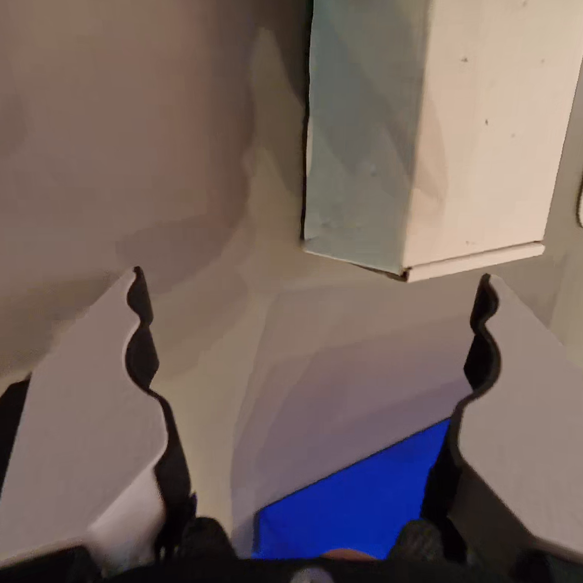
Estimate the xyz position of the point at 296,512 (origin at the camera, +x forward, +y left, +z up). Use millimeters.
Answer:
(223, -4, -121)

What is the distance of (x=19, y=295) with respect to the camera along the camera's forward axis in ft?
0.461

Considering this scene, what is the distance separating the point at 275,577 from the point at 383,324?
0.662 ft

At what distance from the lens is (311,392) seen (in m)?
0.225

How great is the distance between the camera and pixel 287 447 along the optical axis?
0.227m

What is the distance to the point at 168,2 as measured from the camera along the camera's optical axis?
0.141 meters

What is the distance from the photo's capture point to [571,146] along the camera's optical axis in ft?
0.981

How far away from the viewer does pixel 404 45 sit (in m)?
0.140

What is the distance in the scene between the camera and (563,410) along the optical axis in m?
0.076

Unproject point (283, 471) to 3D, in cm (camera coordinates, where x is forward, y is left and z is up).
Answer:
(23.1, 0.3, -10.2)

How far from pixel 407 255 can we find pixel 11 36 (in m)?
0.137

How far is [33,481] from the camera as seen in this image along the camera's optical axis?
6.7cm

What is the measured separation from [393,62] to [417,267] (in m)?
0.071
